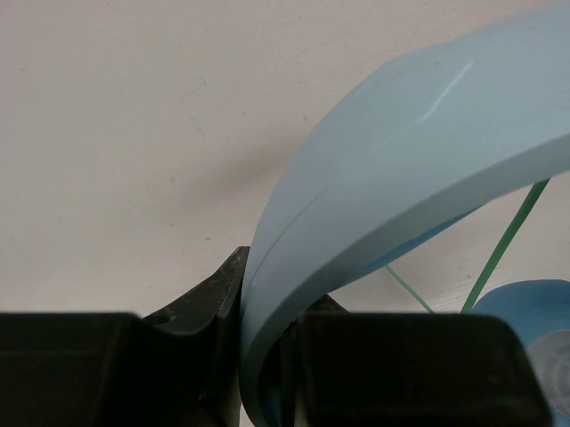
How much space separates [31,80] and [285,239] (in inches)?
20.78

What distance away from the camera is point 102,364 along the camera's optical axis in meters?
0.03

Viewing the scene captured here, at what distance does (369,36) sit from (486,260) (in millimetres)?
265

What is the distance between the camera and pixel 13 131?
0.45m

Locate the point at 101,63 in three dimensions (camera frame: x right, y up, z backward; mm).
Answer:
(-221, 193, -434)

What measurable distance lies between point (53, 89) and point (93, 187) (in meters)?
0.14

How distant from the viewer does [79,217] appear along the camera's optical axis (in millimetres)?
420

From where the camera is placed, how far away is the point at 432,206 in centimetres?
5.4

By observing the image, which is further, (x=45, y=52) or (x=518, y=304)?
(x=45, y=52)

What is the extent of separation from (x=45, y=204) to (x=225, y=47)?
0.29 metres

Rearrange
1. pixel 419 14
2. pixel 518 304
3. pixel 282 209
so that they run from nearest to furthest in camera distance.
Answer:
1. pixel 282 209
2. pixel 518 304
3. pixel 419 14

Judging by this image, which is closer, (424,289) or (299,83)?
(424,289)

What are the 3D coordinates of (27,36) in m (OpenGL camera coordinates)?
(-0.332, 0.238, -0.458)

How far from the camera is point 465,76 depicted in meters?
0.06

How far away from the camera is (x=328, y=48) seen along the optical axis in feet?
1.26

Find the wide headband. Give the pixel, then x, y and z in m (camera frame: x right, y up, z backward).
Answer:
[391,178], at (0.019, 0.007, -0.059)

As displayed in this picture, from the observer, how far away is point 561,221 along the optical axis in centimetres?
33.0

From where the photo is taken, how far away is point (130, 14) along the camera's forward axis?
17.05 inches
